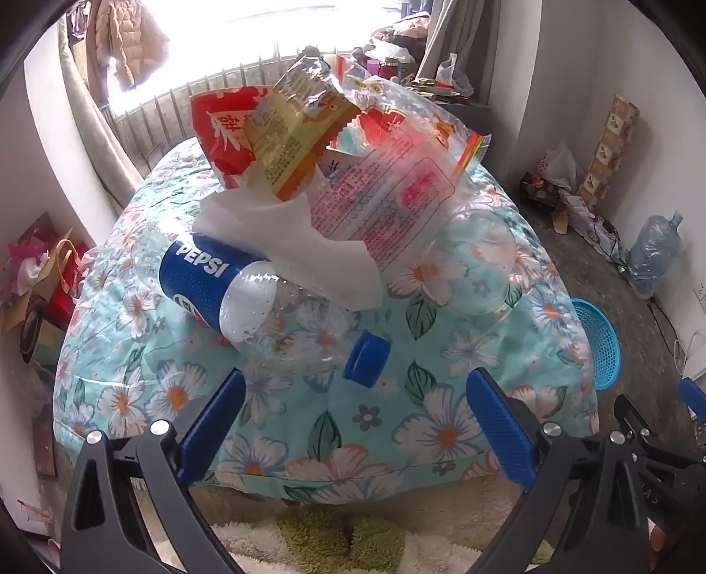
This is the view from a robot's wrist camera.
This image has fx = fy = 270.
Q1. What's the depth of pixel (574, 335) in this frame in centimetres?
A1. The camera is separated from pixel (574, 335) by 19.2 centimeters.

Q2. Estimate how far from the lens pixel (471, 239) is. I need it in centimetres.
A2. From the viewpoint of this photo, pixel (471, 239) is 24.6 centimeters away.

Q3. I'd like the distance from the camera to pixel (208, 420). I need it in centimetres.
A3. The image puts pixel (208, 420) at a depth of 7.3 centimeters.

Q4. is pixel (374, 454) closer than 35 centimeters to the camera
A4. Yep.

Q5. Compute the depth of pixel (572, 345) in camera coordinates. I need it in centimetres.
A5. Relative to the camera, pixel (572, 345) sits at a depth of 18.6 centimeters.

